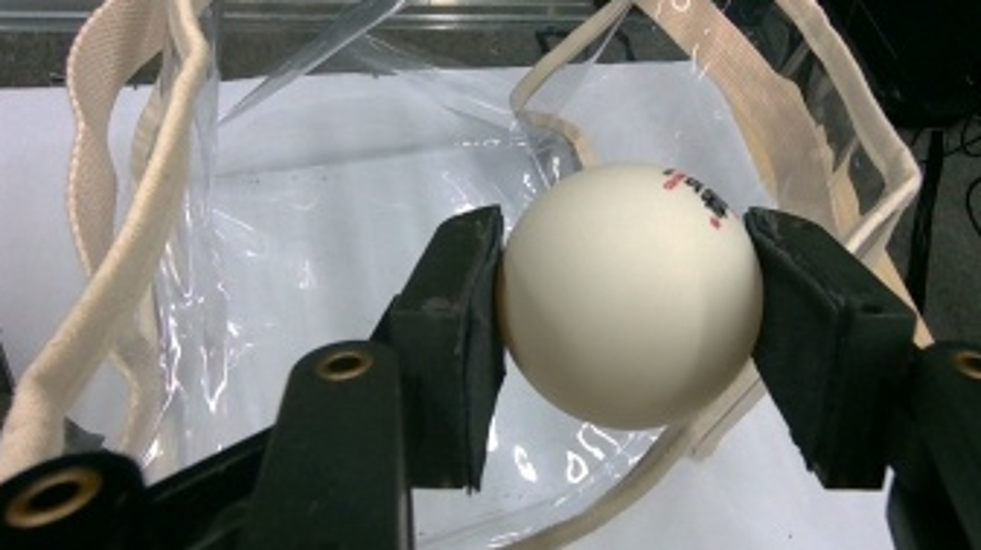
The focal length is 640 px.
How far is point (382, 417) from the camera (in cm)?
6.1
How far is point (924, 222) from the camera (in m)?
1.354
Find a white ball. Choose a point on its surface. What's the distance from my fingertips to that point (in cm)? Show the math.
Where the fingertips would meet: pixel (622, 257), depth ≈ 11.2 cm
White ball: pixel (627, 295), depth ≈ 8.3 cm
Ahead = object depth − fingertip depth = 8.3 − 11.2 = -2.9 cm
Right of the fingertips ≈ -0.2 cm
Down from the fingertips ≈ 0.3 cm
Straight-line distance = √(ahead² + right² + down²) = √((-2.9)² + (-0.2)² + 0.3²) = 2.9 cm
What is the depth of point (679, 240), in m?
0.086
